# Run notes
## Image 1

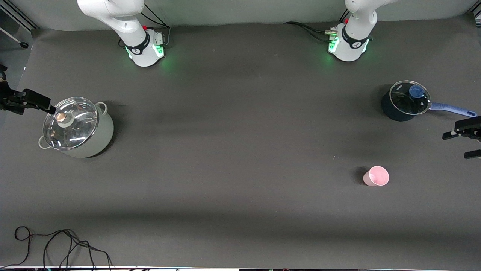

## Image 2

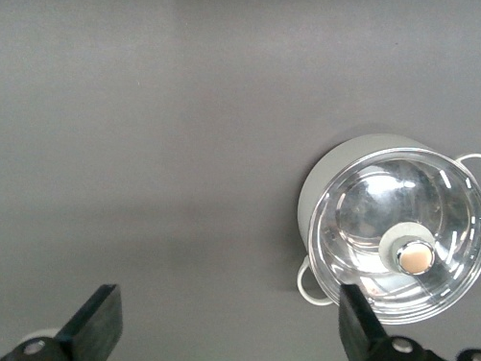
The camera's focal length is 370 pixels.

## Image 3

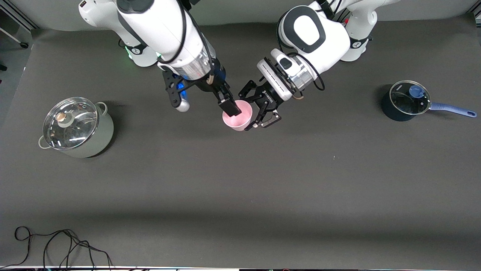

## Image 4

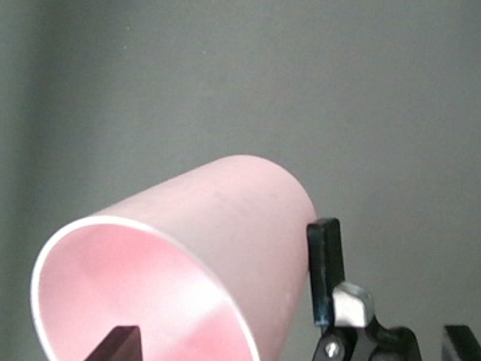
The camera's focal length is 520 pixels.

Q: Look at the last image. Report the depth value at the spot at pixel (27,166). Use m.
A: 0.729 m
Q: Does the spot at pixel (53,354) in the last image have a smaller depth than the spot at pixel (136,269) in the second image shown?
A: Yep
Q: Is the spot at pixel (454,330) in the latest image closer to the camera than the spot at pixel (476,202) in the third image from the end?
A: Yep
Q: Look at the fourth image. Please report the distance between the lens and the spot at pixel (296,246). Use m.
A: 0.230 m
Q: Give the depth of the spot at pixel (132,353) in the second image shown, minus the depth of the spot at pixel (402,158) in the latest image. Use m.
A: 0.129 m
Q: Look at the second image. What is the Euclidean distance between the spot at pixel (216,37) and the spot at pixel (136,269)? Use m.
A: 0.415 m
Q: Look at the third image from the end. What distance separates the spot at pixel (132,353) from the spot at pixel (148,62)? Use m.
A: 0.529 m
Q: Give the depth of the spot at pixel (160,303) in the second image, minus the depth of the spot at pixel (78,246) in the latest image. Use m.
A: 0.457 m
